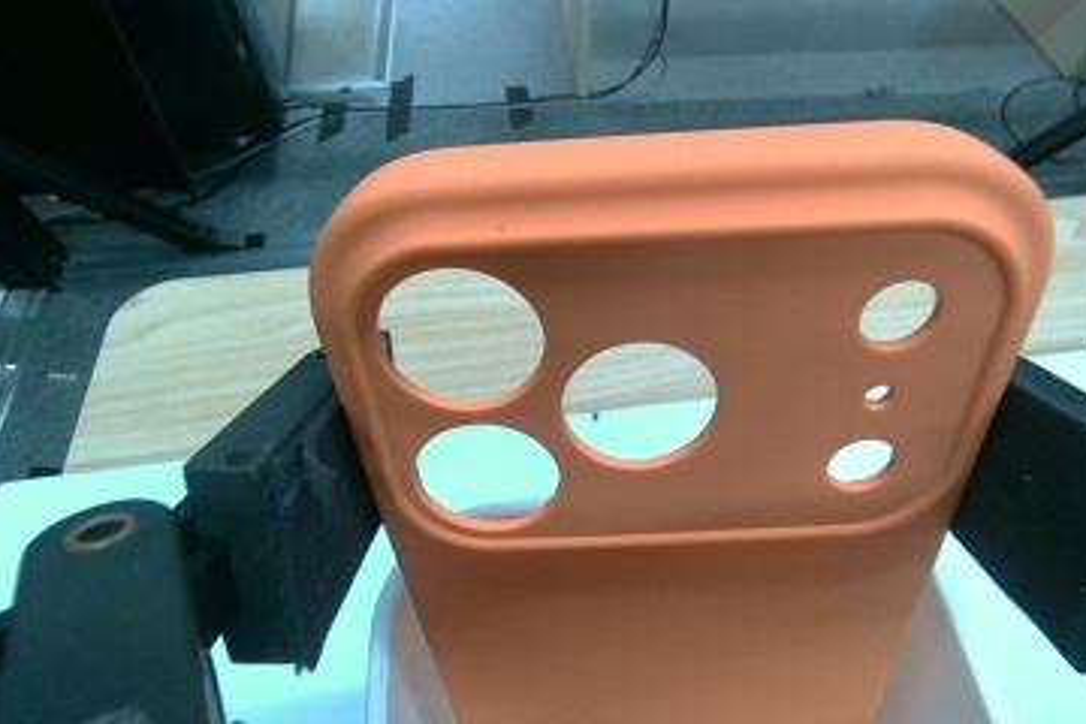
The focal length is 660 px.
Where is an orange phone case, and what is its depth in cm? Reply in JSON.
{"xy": [698, 595], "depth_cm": 9.1}
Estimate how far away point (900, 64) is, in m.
1.573
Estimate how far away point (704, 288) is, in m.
0.067
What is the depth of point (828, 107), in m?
1.486
